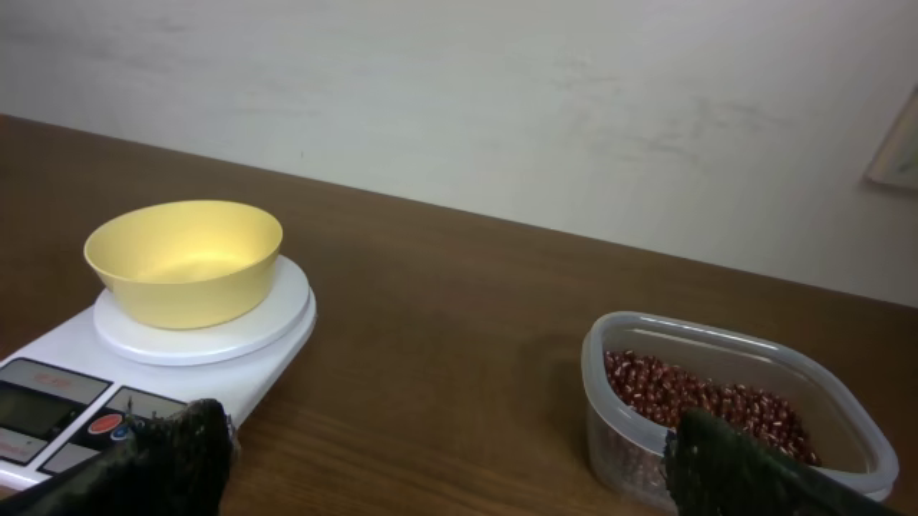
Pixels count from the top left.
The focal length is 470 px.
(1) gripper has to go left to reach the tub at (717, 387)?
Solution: Nope
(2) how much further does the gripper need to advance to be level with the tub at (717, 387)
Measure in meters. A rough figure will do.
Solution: 0.18 m
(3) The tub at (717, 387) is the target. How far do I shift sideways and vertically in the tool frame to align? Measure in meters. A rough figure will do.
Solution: 0.18 m to the right, 0.14 m down
